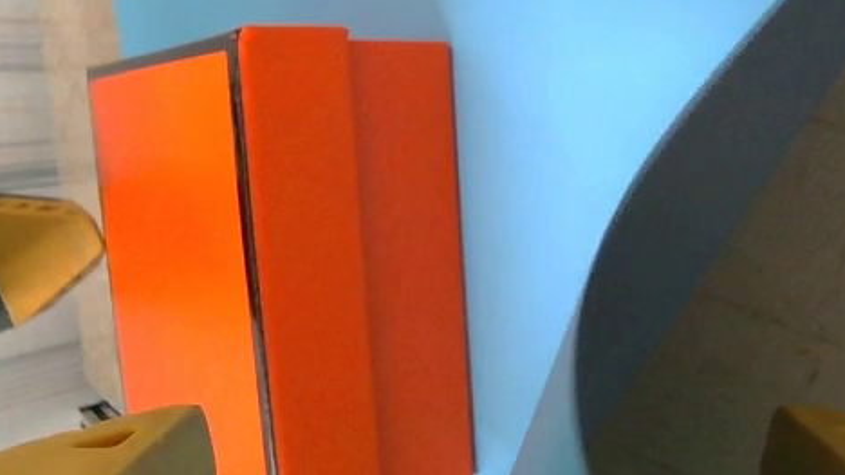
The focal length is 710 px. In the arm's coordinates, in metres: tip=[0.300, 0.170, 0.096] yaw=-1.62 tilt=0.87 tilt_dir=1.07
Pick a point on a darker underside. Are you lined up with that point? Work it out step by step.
Darker underside: pixel (705, 206)
Going straight down, the gripper lands at: (785, 305)
Offset right in the picture ≈ -0.017 m
Offset up in the picture ≈ 0.019 m
Picture right, in the arm's axes = (cos(yaw), sin(yaw)) = (cos(-1.62), sin(-1.62)) = (-0.049, -0.999)
Picture up, in the arm's axes = (-sin(yaw), cos(yaw)) = (0.999, -0.049)
Move = offset right * picture right + offset up * picture up = -0.017 * (-0.049, -0.999) + 0.019 * (0.999, -0.049) = (0.020, 0.016) m
Goal = tip + move = (0.300, 0.170) + (0.020, 0.016) = (0.320, 0.186) m
Distance to move = sqrt(0.020^2 + 0.016^2) = 0.026 m
Lined up (within 0.02 m)? 0.026 >= 0.02, so no
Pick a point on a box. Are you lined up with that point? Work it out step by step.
Box: pixel (325, 295)
Going straight down, the gripper lands at: (785, 305)
Offset right in the picture ≈ -0.103 m
Offset up in the picture ≈ -0.009 m
Picture right, in the arm's axes = (cos(yaw), sin(yaw)) = (cos(-1.62), sin(-1.62)) = (-0.049, -0.999)
Picture up, in the arm's axes = (-sin(yaw), cos(yaw)) = (0.999, -0.049)
Move = offset right * picture right + offset up * picture up = -0.103 * (-0.049, -0.999) + (-0.009) * (0.999, -0.049) = (-0.004, 0.103) m
Goal = tip + move = (0.300, 0.170) + (-0.004, 0.103) = (0.296, 0.273) m
Distance to move = sqrt((-0.004)^2 + 0.103^2) = 0.103 m
Lined up (within 0.02 m)? 0.103 >= 0.02, so no
